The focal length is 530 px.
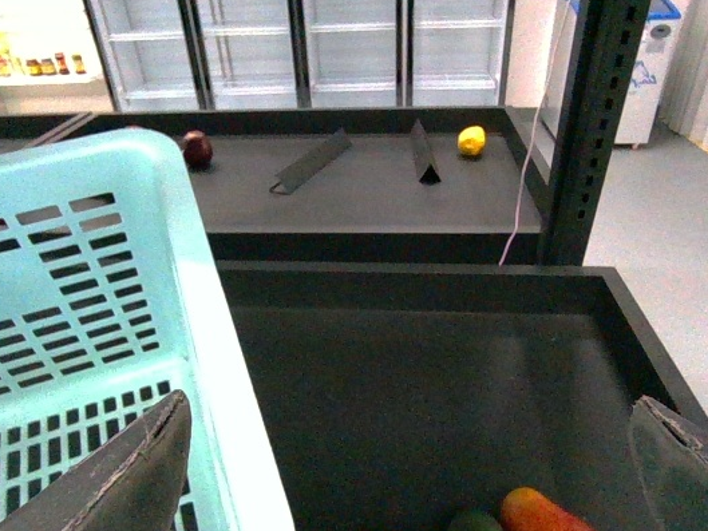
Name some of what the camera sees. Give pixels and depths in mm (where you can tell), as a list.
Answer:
- dark table [392, 380]
- black post [593, 114]: 685 mm

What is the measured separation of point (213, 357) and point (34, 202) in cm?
18.3

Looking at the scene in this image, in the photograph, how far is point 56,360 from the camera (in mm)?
390

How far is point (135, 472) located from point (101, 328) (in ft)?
1.120

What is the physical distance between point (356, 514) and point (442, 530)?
0.282ft

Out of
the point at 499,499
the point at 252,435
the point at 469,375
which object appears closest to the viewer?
the point at 252,435

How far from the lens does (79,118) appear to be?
1617 mm

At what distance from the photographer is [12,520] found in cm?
6.5

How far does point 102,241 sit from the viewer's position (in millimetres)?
344

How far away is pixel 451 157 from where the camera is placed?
1.401 metres

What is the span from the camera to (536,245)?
34.29 inches

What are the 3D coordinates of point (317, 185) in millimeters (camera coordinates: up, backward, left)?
(187, -1266, 84)

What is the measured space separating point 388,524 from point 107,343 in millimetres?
315

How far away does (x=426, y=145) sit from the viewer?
4.492ft

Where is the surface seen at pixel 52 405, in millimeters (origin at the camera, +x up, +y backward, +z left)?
(-104, -391, 223)

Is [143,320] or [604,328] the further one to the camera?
[604,328]

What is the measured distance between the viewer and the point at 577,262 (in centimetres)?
81.2

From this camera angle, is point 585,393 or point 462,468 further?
point 585,393
